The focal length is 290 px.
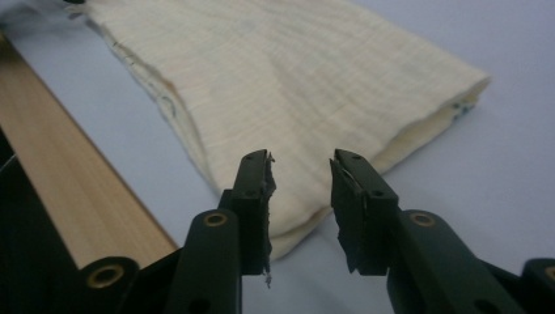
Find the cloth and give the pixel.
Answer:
(295, 85)

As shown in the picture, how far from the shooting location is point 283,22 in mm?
240

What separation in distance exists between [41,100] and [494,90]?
0.340 metres

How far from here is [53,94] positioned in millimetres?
237

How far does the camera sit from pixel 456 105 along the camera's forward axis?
17.4 centimetres

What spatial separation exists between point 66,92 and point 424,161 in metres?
0.277

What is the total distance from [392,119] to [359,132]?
21mm

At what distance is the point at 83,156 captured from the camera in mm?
200

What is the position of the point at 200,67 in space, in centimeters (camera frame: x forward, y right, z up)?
(22.6, -6.1, 7.1)

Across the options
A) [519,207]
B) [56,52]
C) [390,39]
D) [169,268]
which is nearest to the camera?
[169,268]

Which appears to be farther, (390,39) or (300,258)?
(390,39)

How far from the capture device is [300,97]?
0.196m

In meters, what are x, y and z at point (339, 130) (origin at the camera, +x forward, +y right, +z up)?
(0.175, 0.039, 0.016)

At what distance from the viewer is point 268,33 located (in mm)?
238

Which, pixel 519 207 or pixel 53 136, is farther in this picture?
pixel 53 136

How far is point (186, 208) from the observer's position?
0.559 feet

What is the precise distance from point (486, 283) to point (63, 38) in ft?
1.182

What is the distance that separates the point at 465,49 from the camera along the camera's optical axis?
20.2 centimetres
